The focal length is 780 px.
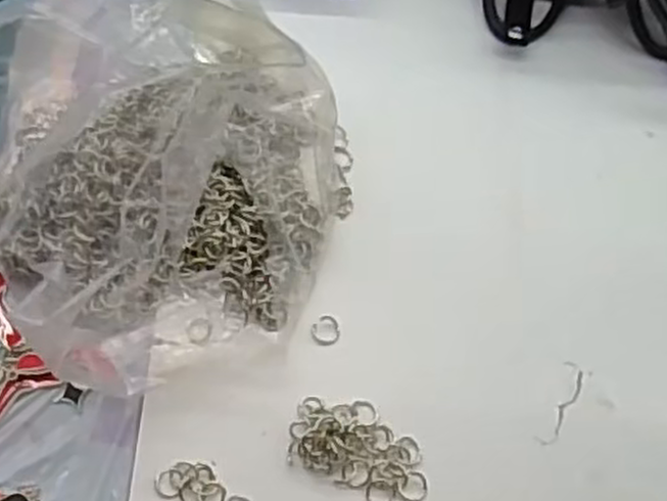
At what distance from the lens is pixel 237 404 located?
1.126 feet

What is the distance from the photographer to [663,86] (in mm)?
454

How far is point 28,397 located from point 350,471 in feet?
0.49

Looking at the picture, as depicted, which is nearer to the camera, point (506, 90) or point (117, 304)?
point (117, 304)

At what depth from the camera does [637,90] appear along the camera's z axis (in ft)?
1.48

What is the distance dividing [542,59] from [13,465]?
0.34 meters

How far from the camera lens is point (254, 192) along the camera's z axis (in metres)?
0.38

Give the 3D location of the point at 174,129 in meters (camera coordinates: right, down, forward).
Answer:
(-0.076, -0.057, 0.371)

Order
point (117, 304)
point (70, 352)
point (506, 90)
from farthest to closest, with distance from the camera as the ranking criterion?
point (506, 90) > point (117, 304) > point (70, 352)

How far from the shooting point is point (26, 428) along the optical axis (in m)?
0.34

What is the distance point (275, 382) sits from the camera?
0.35 metres

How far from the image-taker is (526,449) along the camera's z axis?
0.35 meters

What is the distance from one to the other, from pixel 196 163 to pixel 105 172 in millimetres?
43

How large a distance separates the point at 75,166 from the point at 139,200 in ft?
0.11

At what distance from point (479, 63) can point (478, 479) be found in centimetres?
22.8

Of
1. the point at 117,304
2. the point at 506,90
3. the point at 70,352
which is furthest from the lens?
the point at 506,90

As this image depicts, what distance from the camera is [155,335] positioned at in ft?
1.17

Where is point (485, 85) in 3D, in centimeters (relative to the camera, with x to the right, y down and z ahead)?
(8.1, -8.8, 44.7)

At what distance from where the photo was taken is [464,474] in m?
0.34

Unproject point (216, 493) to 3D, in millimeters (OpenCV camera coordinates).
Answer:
(-50, 104, 325)

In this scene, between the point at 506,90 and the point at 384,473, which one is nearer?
the point at 384,473

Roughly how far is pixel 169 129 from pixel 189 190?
3.0cm
